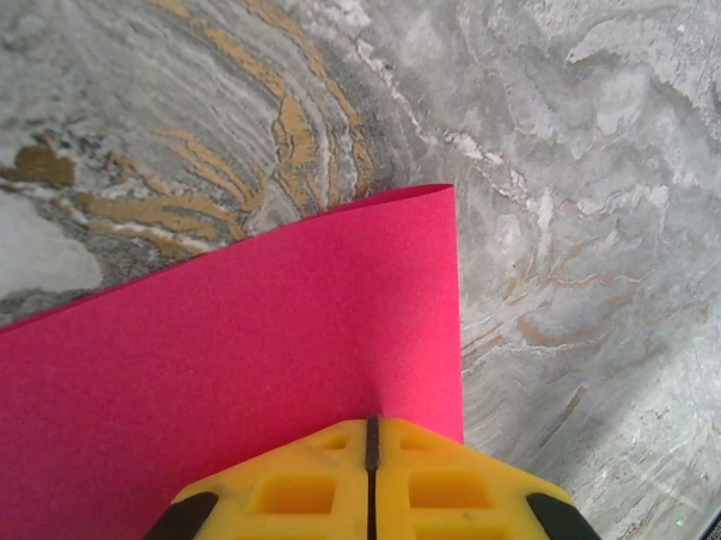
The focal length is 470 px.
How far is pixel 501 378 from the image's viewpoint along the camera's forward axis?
11.8 centimetres

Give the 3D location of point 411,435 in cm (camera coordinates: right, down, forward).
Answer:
(0.9, 2.8, 8.0)

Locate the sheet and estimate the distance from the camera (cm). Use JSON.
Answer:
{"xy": [215, 339], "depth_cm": 6.8}

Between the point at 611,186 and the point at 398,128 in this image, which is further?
the point at 611,186

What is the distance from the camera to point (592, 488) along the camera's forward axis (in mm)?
176

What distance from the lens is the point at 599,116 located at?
112mm

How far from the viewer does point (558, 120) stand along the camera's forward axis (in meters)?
0.104

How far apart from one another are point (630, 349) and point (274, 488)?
5.59 inches

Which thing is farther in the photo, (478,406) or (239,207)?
(478,406)

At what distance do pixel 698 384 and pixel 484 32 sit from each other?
22.0 centimetres

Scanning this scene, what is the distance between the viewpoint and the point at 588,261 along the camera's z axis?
128 millimetres

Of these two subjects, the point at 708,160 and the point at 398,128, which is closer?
the point at 398,128

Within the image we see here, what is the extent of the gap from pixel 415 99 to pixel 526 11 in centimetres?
3.2

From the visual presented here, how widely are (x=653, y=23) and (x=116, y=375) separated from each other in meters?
0.141

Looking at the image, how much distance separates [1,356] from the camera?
0.176 feet

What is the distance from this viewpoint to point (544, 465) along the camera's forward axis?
146mm

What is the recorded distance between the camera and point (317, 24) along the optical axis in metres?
0.066

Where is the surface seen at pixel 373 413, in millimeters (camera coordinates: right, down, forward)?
(3, 28, 91)
